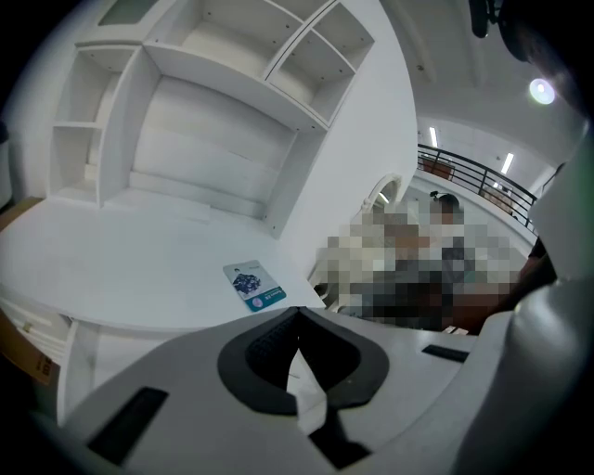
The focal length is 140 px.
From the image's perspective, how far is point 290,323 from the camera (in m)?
0.089

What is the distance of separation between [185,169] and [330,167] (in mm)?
812

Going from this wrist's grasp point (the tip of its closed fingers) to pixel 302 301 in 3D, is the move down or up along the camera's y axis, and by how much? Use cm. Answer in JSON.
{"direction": "down", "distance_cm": 11.3}

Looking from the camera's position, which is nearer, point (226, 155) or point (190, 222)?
point (190, 222)

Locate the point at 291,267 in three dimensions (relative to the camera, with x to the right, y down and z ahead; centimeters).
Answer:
(-1.3, 9.9, 48.7)

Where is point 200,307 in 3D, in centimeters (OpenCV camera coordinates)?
(-17.4, 12.5, 21.4)

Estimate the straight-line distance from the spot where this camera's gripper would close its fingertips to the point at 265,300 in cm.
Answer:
23.0

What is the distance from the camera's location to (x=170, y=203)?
17.21 inches

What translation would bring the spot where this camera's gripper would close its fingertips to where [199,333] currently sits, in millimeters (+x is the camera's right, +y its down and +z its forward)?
(-62, 0, -49)

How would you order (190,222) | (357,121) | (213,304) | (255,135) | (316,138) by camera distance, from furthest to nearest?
(357,121) > (255,135) > (316,138) > (190,222) > (213,304)

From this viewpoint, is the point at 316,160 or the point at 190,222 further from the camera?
the point at 316,160

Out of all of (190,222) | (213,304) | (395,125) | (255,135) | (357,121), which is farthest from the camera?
(395,125)

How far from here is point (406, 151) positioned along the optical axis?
3.783ft

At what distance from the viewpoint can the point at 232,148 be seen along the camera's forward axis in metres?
0.537

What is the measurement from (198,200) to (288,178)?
0.435 meters

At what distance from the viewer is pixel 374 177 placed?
1113mm

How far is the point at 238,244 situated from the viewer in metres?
0.457

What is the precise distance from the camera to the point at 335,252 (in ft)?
4.105

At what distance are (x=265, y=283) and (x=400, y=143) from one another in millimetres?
1698

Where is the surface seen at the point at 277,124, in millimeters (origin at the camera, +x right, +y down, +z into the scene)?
(-89, -554, 561)

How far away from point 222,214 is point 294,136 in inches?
20.97

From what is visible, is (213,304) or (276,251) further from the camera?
(276,251)

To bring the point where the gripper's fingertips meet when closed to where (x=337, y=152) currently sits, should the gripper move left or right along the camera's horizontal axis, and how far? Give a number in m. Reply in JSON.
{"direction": "right", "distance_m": 0.259}

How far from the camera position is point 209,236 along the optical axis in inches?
16.21

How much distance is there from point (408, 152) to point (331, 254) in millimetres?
1494

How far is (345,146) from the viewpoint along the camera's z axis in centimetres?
79.7

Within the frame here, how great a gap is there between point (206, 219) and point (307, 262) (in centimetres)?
95.2
